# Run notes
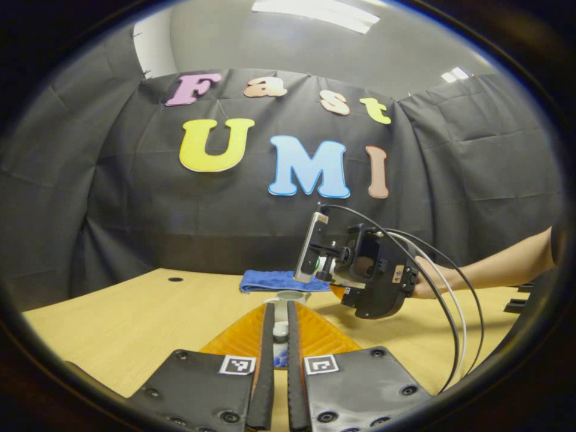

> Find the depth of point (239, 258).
74.3 cm.
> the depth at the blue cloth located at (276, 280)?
59.8 cm.
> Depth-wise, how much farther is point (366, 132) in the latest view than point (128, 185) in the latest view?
25.4 cm.
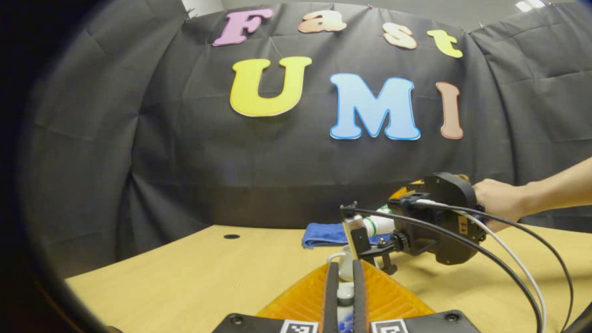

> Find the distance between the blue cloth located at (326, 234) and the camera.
58.1 cm.
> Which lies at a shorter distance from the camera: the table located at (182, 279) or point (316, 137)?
The table located at (182, 279).
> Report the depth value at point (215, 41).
87.9 cm.
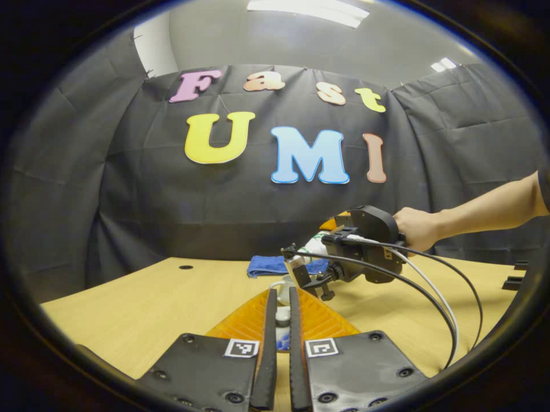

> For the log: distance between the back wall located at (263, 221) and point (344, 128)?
68.5 cm.
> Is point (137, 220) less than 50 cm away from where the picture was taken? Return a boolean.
False
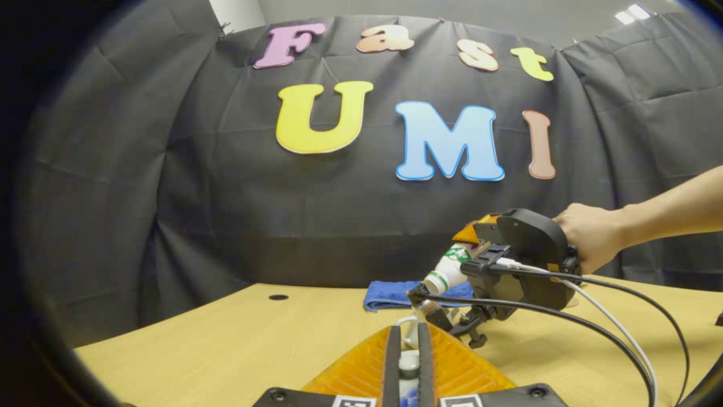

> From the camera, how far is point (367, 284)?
75.5 cm.
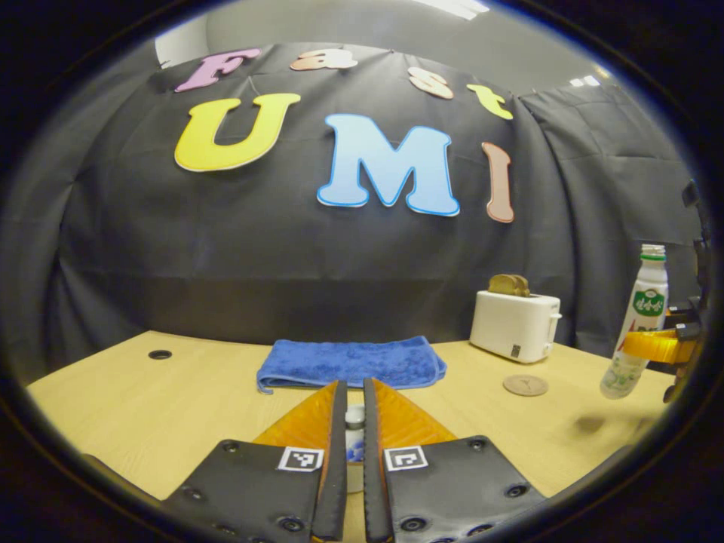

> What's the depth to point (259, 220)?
49.2 cm.
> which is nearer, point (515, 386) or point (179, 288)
Point (515, 386).
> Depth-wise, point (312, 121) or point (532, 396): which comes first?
Point (532, 396).
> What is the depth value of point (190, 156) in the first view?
73.3 cm.
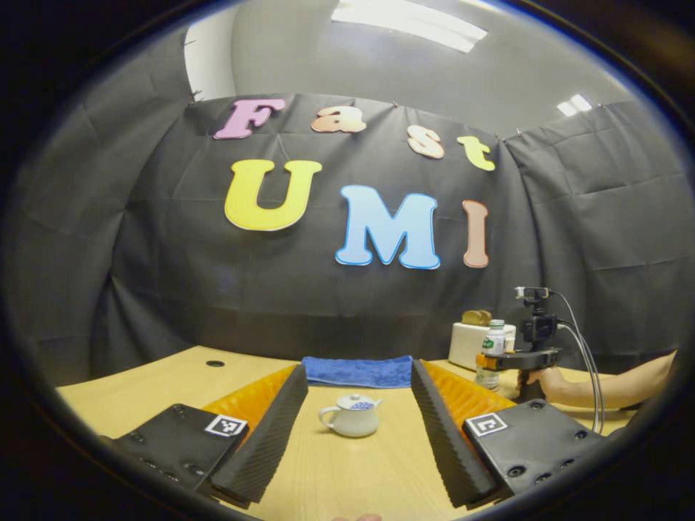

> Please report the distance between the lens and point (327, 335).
69.1 cm.
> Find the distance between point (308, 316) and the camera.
69.4 cm.
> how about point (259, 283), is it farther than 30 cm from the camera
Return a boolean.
True
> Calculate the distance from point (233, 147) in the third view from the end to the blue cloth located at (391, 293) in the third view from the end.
76.8 cm.
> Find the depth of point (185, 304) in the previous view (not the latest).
47.0 cm.
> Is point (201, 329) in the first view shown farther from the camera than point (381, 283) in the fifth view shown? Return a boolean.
False
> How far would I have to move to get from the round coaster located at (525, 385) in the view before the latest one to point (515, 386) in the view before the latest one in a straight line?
2.1 cm.
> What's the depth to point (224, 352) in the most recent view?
66.8 cm.
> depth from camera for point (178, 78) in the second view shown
86.4 cm.
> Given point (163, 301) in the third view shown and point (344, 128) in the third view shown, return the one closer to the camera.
Point (163, 301) in the third view shown.
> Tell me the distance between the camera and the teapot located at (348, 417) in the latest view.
28.1 cm.
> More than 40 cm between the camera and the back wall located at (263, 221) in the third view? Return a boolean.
True
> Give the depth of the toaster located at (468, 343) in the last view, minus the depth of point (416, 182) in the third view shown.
-21.2 cm.
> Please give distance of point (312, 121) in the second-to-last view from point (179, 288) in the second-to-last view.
59.2 cm.
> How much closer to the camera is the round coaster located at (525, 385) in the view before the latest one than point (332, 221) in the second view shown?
43.5 cm.
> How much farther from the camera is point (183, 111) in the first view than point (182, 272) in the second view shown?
39.5 cm.
